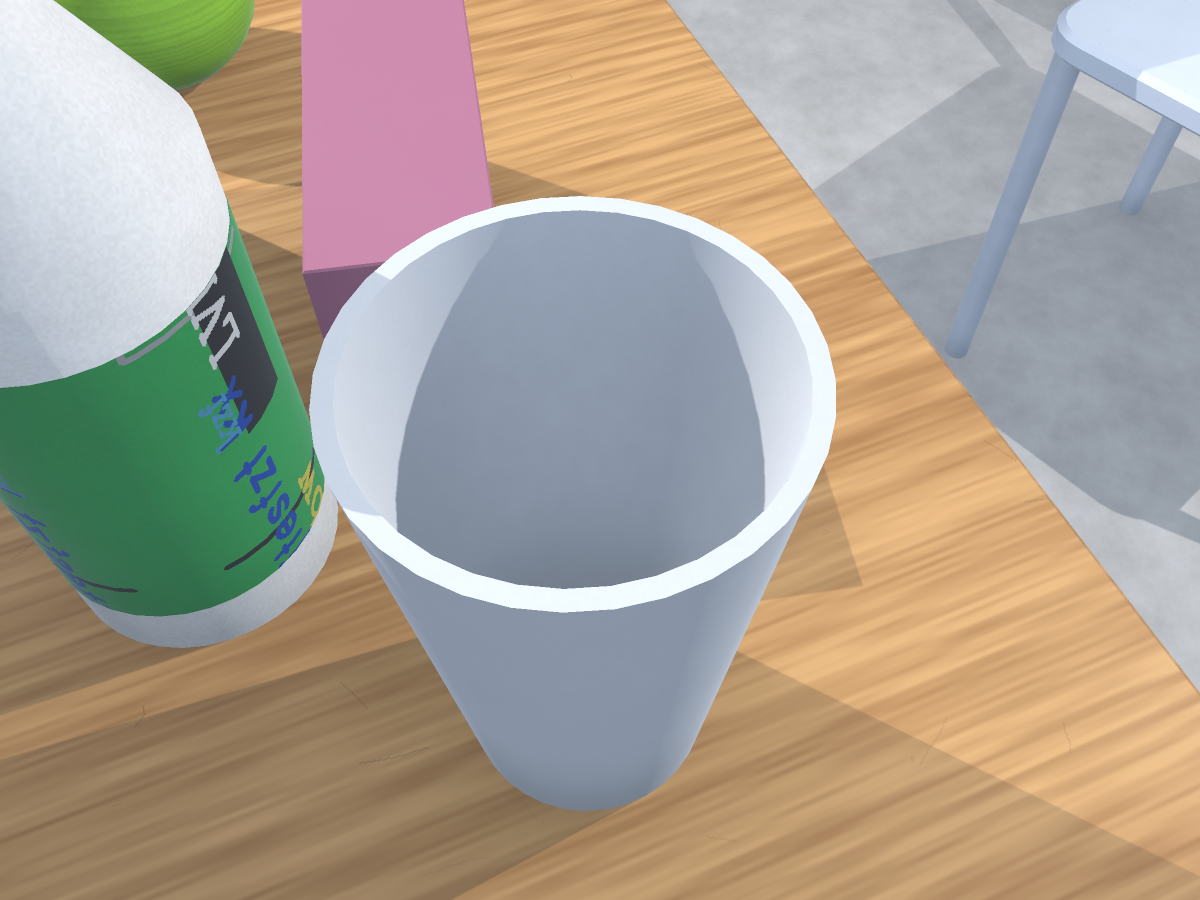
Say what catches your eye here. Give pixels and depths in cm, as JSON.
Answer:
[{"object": "cup", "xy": [576, 469], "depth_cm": 20.9}]

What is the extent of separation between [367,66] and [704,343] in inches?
5.27

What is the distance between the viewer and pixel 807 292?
297 mm

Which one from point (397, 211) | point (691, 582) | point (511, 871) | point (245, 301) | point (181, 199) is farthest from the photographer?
point (397, 211)

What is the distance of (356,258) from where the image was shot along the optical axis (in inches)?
8.92

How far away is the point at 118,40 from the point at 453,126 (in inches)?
4.92

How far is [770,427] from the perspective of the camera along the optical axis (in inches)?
6.53

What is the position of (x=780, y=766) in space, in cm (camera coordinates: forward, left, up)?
(22.4, -3.6, -6.3)

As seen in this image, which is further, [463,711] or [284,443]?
[284,443]

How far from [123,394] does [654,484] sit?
0.300 ft

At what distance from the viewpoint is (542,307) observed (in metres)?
0.178

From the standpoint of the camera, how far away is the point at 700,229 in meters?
0.162

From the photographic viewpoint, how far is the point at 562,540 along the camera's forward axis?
226 mm

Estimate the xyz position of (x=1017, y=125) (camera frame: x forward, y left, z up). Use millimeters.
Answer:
(1655, -614, 478)

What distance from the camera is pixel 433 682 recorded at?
0.771 feet

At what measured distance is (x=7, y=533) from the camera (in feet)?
0.843

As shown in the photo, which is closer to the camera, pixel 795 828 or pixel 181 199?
pixel 181 199

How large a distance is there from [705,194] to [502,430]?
0.149 metres
